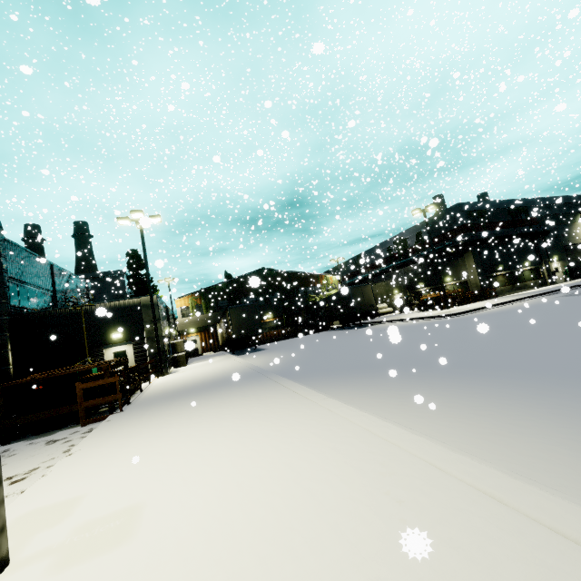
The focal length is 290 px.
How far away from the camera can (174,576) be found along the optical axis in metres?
2.29

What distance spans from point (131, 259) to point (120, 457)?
34502 millimetres

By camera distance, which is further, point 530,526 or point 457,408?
point 457,408

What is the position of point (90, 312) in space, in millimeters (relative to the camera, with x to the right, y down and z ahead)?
(-11746, 1305, 17047)

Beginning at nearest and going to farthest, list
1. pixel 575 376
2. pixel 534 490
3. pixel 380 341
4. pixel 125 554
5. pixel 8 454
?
pixel 534 490 → pixel 125 554 → pixel 575 376 → pixel 8 454 → pixel 380 341

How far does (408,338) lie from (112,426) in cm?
1325

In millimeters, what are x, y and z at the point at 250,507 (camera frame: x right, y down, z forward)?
(-418, 2240, 3006)

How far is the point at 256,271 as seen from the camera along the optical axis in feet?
137

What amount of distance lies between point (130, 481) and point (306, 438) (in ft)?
8.47

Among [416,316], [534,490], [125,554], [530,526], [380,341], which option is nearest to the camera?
[530,526]

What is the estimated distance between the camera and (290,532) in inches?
100

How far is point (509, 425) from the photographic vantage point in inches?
163

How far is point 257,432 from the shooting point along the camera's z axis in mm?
5066

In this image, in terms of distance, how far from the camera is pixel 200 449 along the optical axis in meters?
4.80

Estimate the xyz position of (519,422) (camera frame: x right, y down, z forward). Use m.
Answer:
(3.29, 1.90, 4.17)

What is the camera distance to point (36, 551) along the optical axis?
116 inches

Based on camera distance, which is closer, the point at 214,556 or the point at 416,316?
the point at 214,556

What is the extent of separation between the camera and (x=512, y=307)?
20406 millimetres

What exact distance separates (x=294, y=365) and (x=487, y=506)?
11.4 m

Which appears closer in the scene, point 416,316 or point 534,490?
point 534,490

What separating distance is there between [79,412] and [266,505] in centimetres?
868

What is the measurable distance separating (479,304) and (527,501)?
2734cm

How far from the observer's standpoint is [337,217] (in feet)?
33.1
